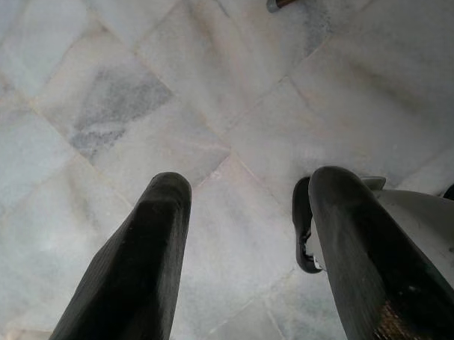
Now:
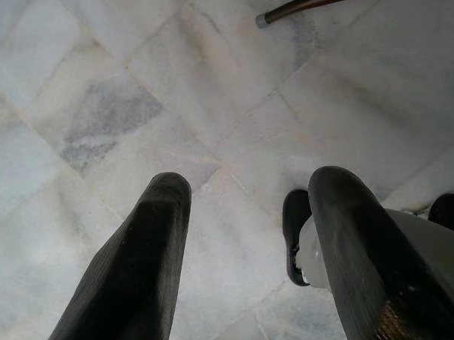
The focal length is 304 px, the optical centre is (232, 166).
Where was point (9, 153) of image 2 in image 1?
[19, 140]
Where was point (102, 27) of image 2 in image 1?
[110, 12]
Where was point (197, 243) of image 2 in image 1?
[206, 231]
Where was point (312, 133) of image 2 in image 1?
[323, 120]
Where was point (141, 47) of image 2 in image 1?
[150, 33]
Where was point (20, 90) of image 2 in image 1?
[29, 77]
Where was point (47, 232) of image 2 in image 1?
[58, 219]
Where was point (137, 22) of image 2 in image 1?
[146, 8]
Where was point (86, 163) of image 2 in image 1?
[95, 150]
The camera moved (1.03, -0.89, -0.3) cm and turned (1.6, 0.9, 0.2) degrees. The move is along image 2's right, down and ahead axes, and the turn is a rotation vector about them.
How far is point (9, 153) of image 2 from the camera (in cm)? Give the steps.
In image 1: (19, 140)
Lens distortion: small
Corrected for the turn = (19, 140) rotated by (-1.6, -0.9, -0.2) degrees = (12, 149)
Disparity in y = 149 - 153 = -4 px, too small to triangulate
Depth by eye ≈ 69.4 cm
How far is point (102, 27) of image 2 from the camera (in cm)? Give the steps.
In image 1: (110, 12)
Lens distortion: small
Corrected for the turn = (110, 12) rotated by (-1.6, -0.9, -0.2) degrees = (106, 22)
Disparity in y = 22 - 27 = -5 px, too small to triangulate
Depth by eye ≈ 67.3 cm
